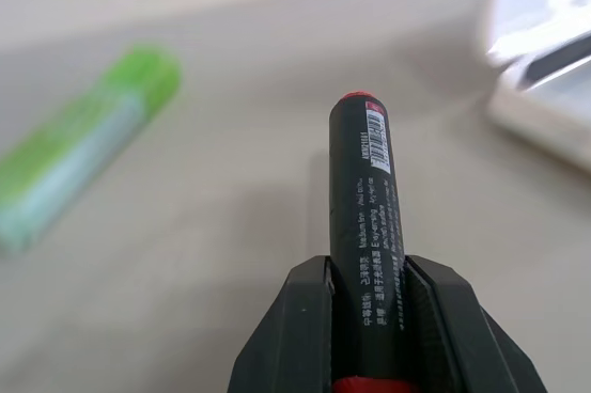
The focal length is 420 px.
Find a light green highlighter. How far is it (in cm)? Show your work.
Position in the image: (43, 173)
Endpoints: (52, 119), (103, 168)
Apparent size = √((103 - 52)² + (168 - 119)²) = 71 px
True size ≈ 2.4 cm
Distance from the camera = focal length · true size / apparent size = 420 · 2.4 / 71 = 14.2 cm
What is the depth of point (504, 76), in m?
0.172
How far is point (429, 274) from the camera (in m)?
0.080
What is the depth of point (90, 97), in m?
0.160
